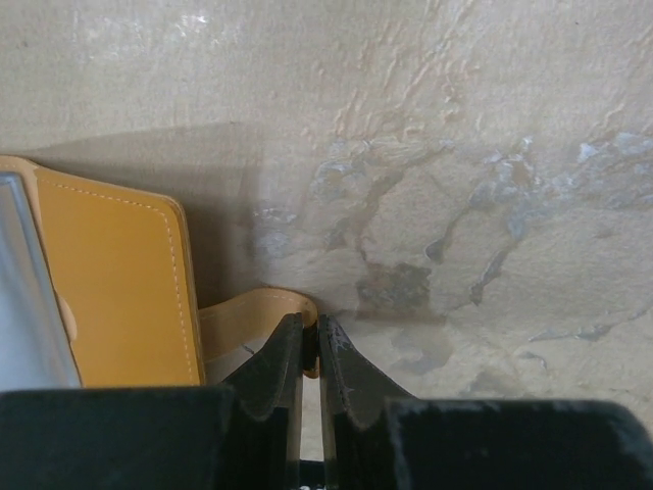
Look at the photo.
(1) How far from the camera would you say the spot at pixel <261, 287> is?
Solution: 15.7 centimetres
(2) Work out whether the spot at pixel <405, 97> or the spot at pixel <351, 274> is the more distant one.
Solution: the spot at pixel <351, 274>
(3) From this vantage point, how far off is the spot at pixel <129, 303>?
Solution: 13.4 centimetres
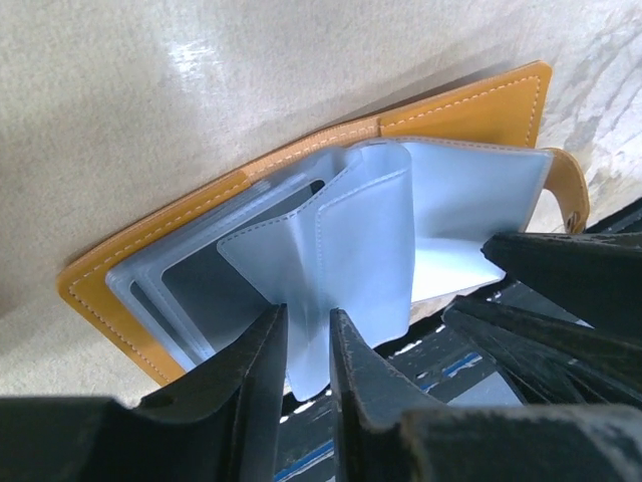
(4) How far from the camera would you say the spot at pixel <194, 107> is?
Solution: 10.7 centimetres
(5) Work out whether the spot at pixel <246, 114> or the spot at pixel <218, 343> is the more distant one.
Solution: the spot at pixel <218, 343>
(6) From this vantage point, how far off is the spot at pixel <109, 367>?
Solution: 14.5 centimetres
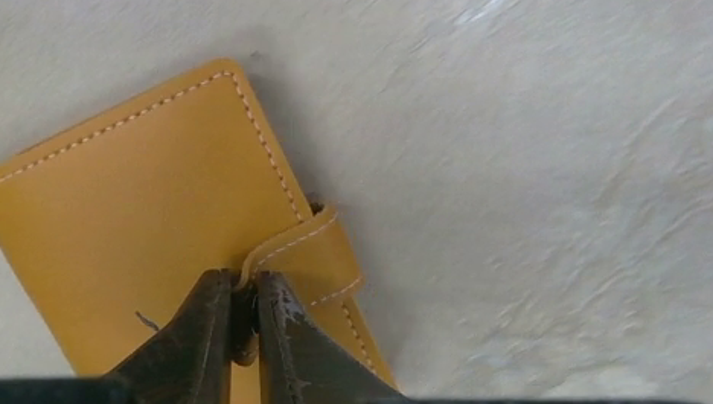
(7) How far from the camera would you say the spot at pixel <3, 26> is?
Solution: 15.1 centimetres
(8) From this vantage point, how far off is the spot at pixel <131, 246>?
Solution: 15.3 centimetres
